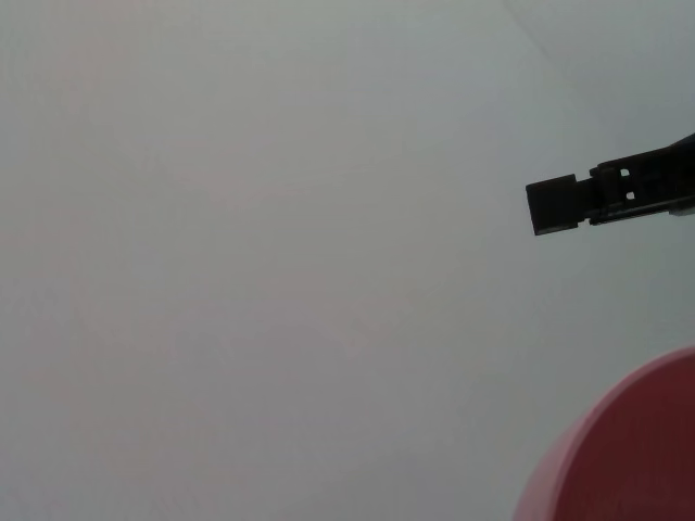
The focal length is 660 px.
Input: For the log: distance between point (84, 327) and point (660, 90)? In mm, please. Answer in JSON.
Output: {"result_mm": 530}
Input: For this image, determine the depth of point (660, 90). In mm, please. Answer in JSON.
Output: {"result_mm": 610}
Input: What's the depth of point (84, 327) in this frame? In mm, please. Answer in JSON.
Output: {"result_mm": 427}
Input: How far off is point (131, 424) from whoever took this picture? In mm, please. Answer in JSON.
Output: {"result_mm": 417}
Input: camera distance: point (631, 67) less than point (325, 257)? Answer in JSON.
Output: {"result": false}
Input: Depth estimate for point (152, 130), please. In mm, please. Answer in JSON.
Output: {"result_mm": 490}
